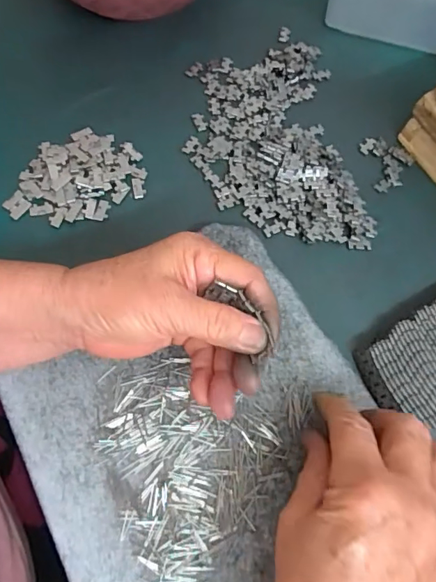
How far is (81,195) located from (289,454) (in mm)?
233

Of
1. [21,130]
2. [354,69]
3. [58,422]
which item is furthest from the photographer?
[354,69]

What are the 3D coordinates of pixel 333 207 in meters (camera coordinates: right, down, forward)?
(0.087, -0.070, 0.384)

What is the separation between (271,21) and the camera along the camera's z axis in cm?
45.1

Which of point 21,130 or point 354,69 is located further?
point 354,69

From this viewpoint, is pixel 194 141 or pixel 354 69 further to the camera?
pixel 354 69

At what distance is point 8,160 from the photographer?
0.371 m

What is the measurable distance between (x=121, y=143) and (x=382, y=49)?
0.905 feet

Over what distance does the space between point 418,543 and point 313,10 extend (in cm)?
45.0

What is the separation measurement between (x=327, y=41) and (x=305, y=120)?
10.6 centimetres

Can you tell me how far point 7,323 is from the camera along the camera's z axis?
0.907ft

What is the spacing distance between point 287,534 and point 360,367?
0.130 m

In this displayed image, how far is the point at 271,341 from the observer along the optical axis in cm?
26.8

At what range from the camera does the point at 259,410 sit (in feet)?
1.072

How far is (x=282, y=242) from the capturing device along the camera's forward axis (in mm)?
378

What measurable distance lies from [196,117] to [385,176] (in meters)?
0.166

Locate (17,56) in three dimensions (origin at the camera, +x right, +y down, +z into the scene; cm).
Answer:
(-19.2, -22.4, 41.5)

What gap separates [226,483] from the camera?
310mm

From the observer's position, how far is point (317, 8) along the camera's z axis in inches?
18.13

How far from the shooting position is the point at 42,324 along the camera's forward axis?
27.5cm

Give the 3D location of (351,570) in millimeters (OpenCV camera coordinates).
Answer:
(54, 114, 230)

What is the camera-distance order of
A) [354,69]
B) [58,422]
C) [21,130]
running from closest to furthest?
[58,422], [21,130], [354,69]
